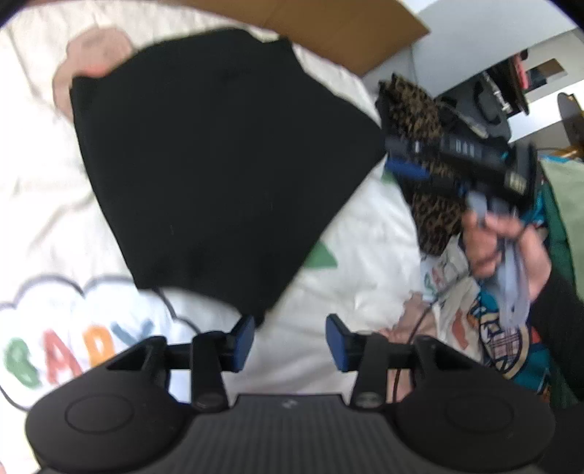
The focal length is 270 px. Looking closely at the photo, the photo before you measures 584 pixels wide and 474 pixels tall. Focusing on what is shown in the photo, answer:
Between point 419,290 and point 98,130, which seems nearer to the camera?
point 98,130

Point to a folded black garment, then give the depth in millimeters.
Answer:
[219,159], 210 millimeters

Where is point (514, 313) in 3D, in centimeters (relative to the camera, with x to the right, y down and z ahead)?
(24.5, 6.1, 21.8)

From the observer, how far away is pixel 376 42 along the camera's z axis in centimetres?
37.2

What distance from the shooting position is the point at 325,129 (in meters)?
0.303

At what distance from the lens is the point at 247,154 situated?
0.749 feet

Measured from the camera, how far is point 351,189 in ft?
1.006

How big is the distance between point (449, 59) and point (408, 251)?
49.0 centimetres

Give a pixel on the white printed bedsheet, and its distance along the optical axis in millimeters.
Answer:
(364,256), 290 millimeters

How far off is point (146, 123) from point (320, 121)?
20.7cm

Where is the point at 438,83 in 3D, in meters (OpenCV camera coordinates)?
(0.353, -0.423, 0.482)

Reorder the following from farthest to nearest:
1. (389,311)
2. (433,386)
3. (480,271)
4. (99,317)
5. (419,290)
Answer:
(419,290) > (389,311) > (480,271) > (99,317) > (433,386)

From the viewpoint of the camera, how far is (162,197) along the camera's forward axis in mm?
176

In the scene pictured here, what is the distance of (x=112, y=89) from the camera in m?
0.157

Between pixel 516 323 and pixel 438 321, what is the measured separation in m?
0.144

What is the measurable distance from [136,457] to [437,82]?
2.456 feet

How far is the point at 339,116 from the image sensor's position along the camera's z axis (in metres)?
0.326

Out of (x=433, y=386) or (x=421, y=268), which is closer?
(x=433, y=386)

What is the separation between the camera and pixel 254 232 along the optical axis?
21.4 centimetres
